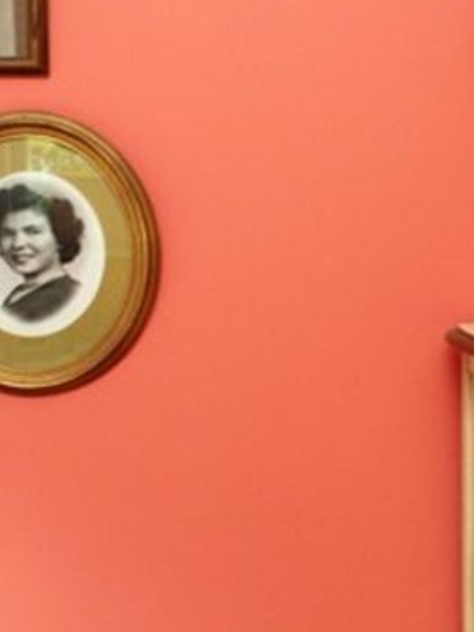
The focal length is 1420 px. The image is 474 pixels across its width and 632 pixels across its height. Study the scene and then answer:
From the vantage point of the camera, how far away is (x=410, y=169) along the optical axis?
2795 mm

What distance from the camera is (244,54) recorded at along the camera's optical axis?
2772 millimetres

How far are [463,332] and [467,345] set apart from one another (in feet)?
0.23

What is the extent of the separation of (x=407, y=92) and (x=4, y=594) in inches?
49.9

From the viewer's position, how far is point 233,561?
284 cm

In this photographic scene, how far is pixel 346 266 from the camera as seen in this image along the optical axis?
281 centimetres

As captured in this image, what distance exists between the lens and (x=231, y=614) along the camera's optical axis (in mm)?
2850

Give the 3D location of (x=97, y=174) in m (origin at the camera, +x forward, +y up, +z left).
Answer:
(2.78, 0.28, 0.27)

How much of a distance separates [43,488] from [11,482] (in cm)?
6

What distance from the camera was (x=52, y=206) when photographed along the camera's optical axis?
2797 mm

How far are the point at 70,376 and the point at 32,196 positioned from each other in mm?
361

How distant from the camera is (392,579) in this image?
284 cm

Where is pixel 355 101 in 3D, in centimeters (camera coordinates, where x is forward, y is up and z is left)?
(278, 42, -23)

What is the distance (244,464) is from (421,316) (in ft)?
1.50

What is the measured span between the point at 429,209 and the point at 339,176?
189 millimetres

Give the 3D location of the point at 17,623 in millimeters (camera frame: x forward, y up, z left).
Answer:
(2848, -604, 433)

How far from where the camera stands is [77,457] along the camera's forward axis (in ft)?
9.29

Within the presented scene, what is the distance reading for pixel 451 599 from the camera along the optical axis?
2.84 m
